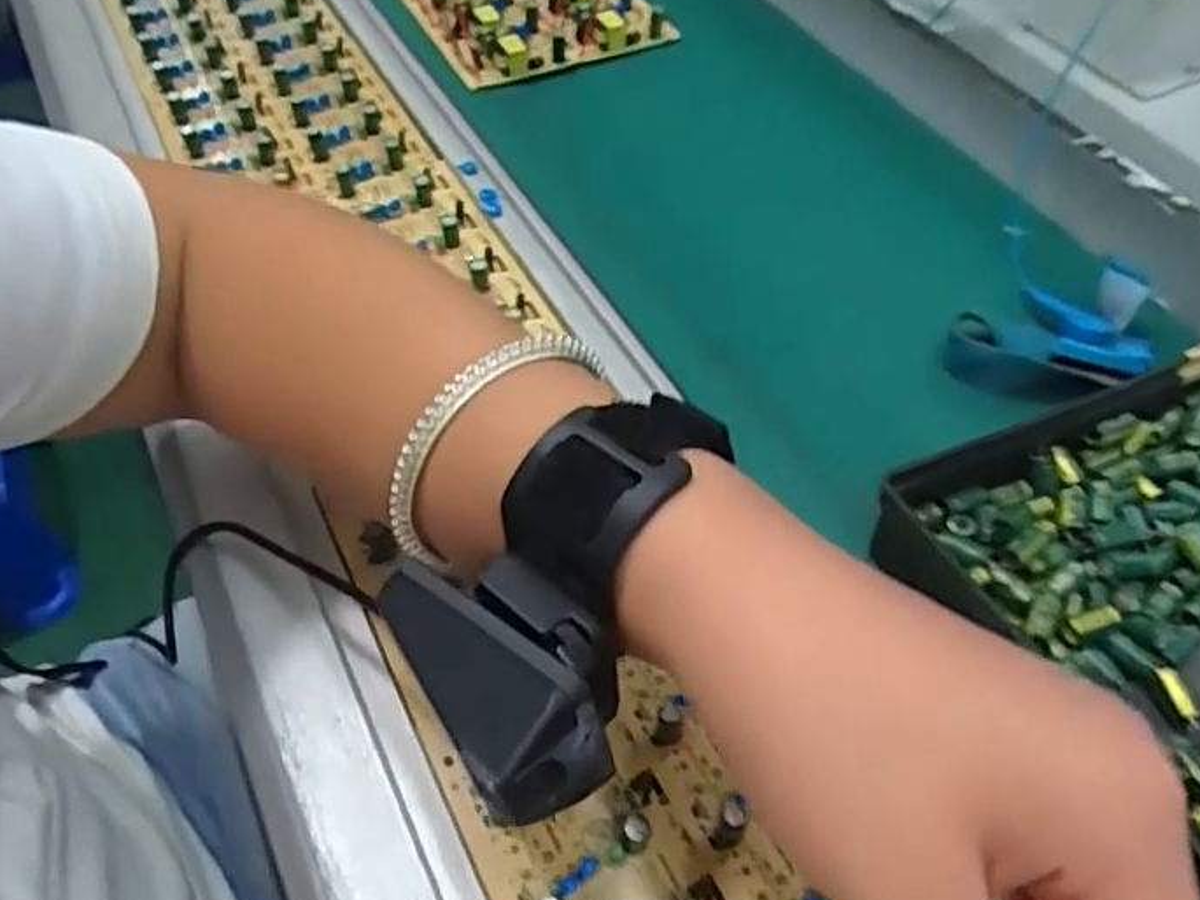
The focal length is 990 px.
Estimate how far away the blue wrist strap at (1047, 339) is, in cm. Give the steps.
Edge pixels: (942, 351), (1149, 299)
Real size ≈ 7.9 cm
Size in the image = √((1149 - 942)² + (351 - 299)²) = 213 px
Depth = focal length × real size / size in the image = 990 × 7.9 / 213 = 36.7 cm
